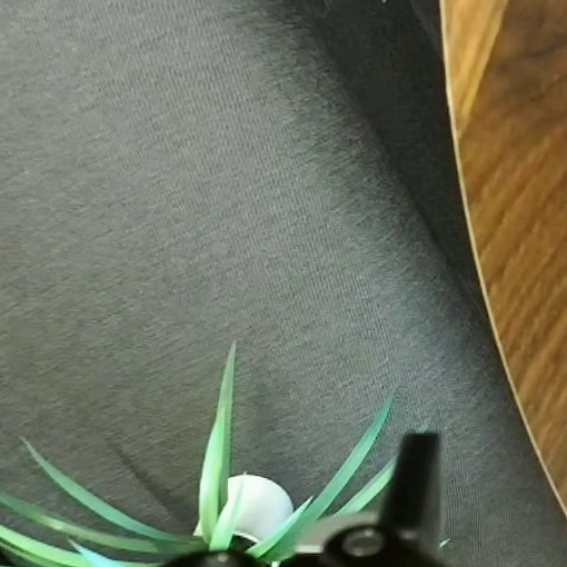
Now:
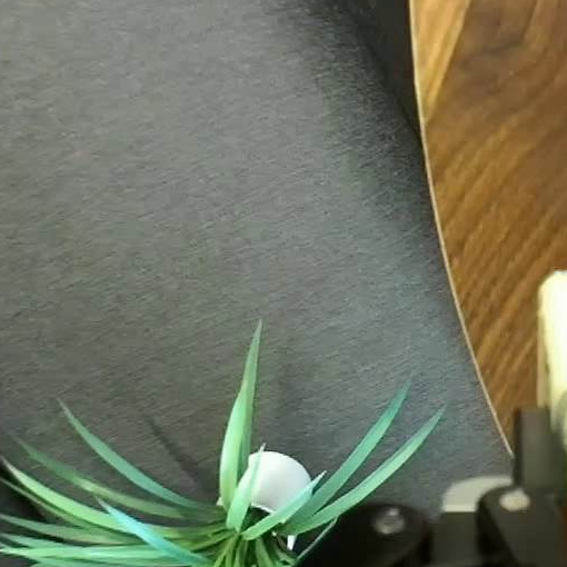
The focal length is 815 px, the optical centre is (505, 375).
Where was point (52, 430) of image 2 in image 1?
[13, 466]
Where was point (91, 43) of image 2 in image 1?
[36, 56]
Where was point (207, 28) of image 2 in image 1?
[160, 36]
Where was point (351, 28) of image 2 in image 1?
[311, 31]
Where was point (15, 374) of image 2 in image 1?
out of view
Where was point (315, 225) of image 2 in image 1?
[284, 238]
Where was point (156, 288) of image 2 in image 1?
[118, 311]
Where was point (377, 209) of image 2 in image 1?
[348, 219]
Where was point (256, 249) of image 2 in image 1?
[222, 266]
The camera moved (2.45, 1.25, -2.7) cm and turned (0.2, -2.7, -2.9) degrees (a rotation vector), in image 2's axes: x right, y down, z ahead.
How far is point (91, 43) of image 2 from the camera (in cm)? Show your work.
Match in image 1: (36, 56)
Lens distortion: small
Corrected for the turn = (36, 56) rotated by (-0.2, 2.7, 2.9) degrees = (102, 45)
Parallax in x = 102 - 91 = 11 px
Pixels from centre = 102 - 505 = -403 px
Depth = (focal length · move right - pixels from centre · move ahead) / parallax = (815 · 2.45 - (-403) · (-2.7)) / 11 = (1996.75 - 1088.1) / 11 = 908.65 / 11 = 82.6 cm
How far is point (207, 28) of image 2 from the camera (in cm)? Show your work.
Match in image 1: (160, 36)
Lens distortion: small
Corrected for the turn = (160, 36) rotated by (-0.2, 2.7, 2.9) degrees = (222, 30)
Parallax in x = 222 - 207 = 15 px
Pixels from centre = 222 - 505 = -283 px
Depth = (focal length · move right - pixels from centre · move ahead) / parallax = (815 · 2.45 - (-283) · (-2.7)) / 15 = (1996.75 - 764.1) / 15 = 1232.65 / 15 = 82.2 cm
